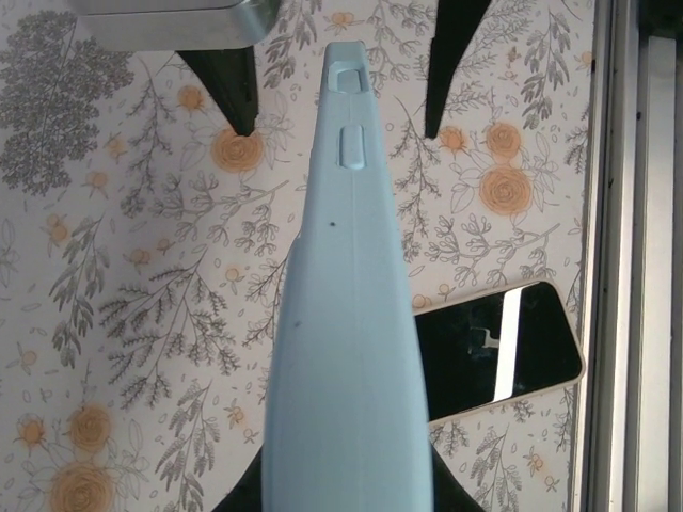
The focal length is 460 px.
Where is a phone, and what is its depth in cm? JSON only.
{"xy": [499, 347], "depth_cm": 31.2}
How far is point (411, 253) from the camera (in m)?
0.334
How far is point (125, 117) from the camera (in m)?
0.350
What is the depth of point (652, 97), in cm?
36.1
